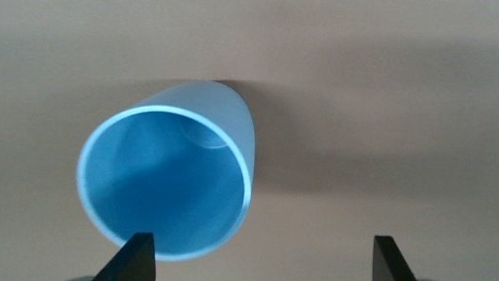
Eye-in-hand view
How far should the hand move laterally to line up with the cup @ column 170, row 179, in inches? left by 2.5 inches
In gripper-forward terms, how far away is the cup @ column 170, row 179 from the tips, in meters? about 0.071 meters
